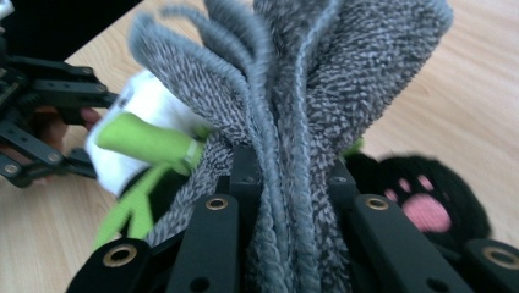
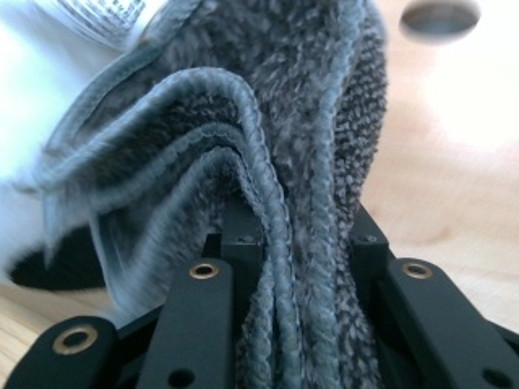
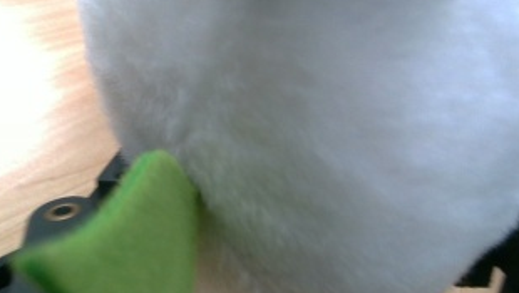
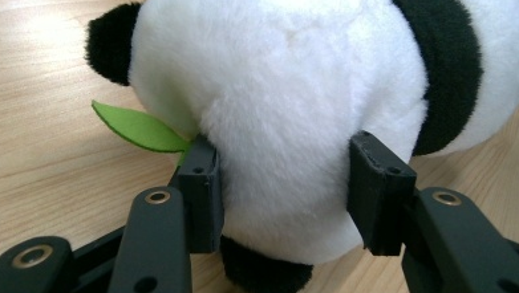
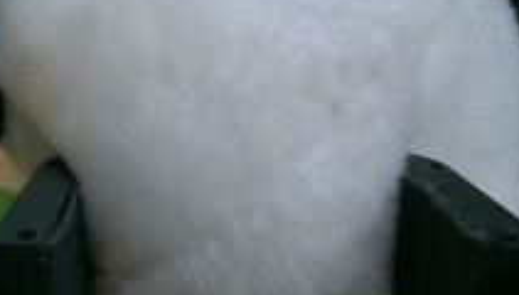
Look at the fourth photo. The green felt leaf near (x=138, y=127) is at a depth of 0.10 m.
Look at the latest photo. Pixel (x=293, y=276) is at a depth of 0.08 m.
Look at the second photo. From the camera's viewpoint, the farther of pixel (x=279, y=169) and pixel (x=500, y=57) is pixel (x=500, y=57).
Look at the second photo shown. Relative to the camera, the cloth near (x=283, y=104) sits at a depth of 0.09 m.
